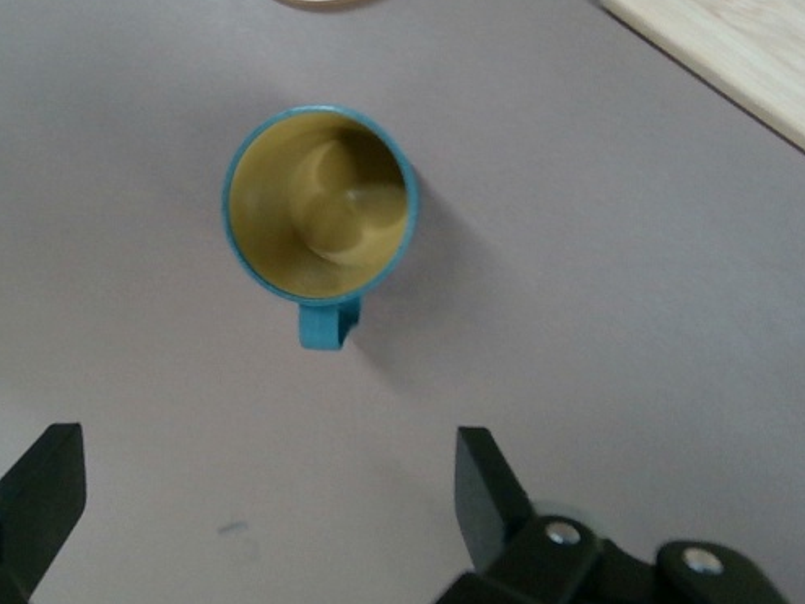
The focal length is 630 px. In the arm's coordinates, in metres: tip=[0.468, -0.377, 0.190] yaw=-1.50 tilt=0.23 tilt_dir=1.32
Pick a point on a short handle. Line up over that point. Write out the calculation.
Short handle: pixel (329, 323)
Where the gripper would land: (367, 327)
Offset right in the image ~ -0.006 m
Offset up in the image ~ 0.017 m
Image right, in the arm's axes = (cos(yaw), sin(yaw)) = (cos(-1.50), sin(-1.50)) = (0.071, -0.997)
Image up, in the arm's axes = (-sin(yaw), cos(yaw)) = (0.997, 0.071)
Move = offset right * image right + offset up * image up = -0.006 * (0.071, -0.997) + 0.017 * (0.997, 0.071) = (0.017, 0.007) m
Target = tip + move = (0.468, -0.377) + (0.017, 0.007) = (0.485, -0.370) m
Distance to move = sqrt(0.017**2 + 0.007**2) = 0.018 m
Lined up before moving (within 0.02 m)? 0.018 < 0.02, so yes
